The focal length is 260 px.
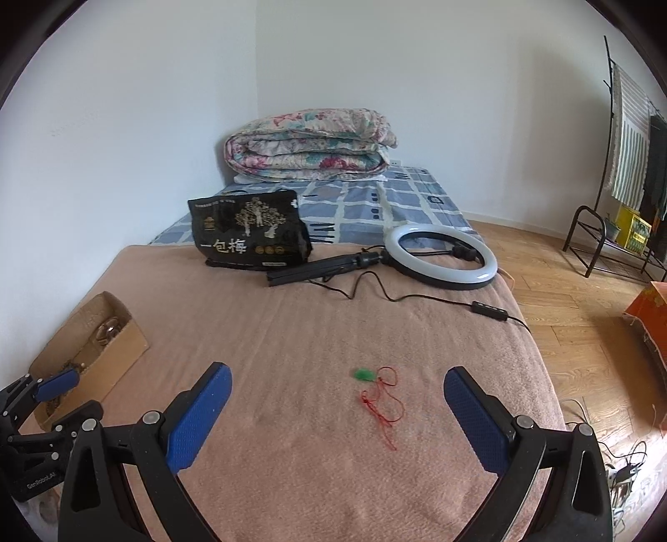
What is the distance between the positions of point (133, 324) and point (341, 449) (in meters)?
0.33

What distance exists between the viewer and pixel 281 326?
373mm

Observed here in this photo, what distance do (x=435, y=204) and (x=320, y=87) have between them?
101.2cm

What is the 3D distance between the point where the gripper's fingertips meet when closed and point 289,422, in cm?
17.5

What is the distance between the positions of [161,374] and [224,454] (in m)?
0.16

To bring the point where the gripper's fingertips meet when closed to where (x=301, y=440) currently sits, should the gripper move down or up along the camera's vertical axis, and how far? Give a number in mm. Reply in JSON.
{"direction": "down", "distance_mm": 123}

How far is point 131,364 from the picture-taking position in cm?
29.6

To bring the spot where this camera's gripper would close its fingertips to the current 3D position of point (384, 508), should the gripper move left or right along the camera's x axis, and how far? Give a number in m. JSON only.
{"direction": "right", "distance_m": 0.046}

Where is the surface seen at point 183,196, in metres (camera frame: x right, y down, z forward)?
(-0.587, -0.360, 0.819)

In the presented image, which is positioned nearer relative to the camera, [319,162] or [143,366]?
[143,366]

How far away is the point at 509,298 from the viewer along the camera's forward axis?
0.42 meters

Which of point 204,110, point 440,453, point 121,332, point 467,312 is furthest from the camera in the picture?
point 204,110

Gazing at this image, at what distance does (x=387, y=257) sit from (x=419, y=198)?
0.53m

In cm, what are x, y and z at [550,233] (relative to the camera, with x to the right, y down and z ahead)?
(163.9, -42.7, 140.6)

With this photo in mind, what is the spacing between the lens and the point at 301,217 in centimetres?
72.7

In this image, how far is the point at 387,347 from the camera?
0.34 metres

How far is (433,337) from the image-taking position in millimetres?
349

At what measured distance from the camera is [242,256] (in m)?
0.47

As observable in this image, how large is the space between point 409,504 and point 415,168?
4.991 feet

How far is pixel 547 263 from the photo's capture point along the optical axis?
1.12 m

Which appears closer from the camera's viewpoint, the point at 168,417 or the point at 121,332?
the point at 168,417

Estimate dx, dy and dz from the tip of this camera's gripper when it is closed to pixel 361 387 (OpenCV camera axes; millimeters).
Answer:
(30, 80, 161)

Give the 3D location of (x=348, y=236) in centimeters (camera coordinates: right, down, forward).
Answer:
(3.1, -13.1, 61.9)

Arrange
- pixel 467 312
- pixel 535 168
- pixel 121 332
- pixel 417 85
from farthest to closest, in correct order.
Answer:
pixel 535 168 > pixel 417 85 > pixel 467 312 > pixel 121 332

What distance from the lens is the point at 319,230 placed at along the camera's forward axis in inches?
25.53

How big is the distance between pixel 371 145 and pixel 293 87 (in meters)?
0.75

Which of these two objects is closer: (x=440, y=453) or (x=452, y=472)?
(x=452, y=472)
